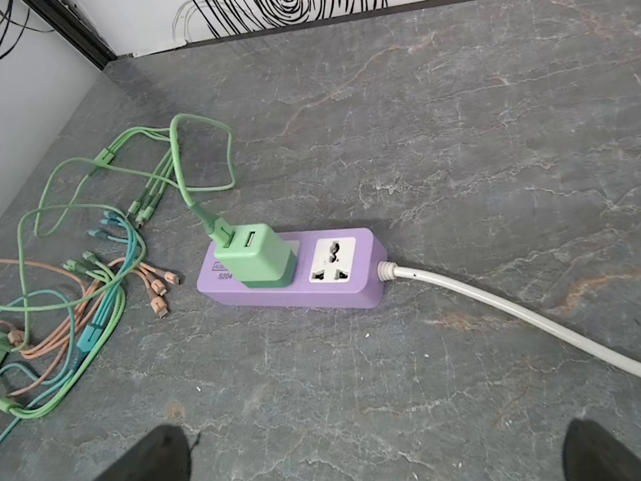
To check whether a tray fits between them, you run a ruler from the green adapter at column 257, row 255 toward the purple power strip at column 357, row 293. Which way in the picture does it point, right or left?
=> Right
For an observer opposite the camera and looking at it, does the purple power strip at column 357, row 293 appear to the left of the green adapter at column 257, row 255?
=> Yes
